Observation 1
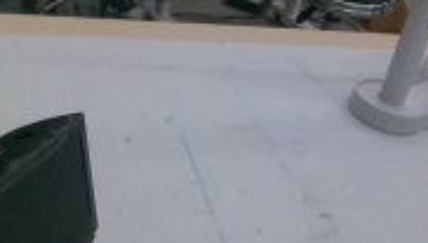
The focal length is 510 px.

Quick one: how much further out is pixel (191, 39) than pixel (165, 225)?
22.4 centimeters.

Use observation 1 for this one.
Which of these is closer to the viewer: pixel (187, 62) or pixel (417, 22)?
Pixel (417, 22).

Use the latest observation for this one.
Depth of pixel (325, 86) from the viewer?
40.9 centimeters.

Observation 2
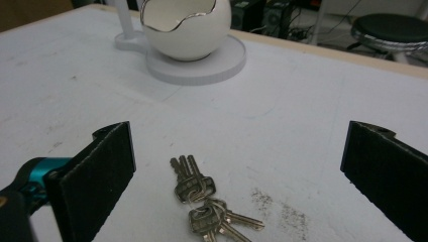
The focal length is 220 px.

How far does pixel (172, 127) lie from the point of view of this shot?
25.8 centimeters.

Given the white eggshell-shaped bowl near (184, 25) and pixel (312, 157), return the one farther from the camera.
The white eggshell-shaped bowl near (184, 25).

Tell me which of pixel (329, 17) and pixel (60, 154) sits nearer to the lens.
Pixel (60, 154).

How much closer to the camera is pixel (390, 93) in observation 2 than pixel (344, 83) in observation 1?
12.0 centimeters.

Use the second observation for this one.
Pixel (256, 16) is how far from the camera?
170.6 centimeters.

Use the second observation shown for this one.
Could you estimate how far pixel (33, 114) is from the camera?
28.1 centimeters.

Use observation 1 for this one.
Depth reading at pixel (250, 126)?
34.4 centimeters.

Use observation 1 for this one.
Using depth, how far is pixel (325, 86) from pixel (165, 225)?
20.6 centimeters.

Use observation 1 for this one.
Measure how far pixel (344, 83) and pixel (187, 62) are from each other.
13.1 centimeters.

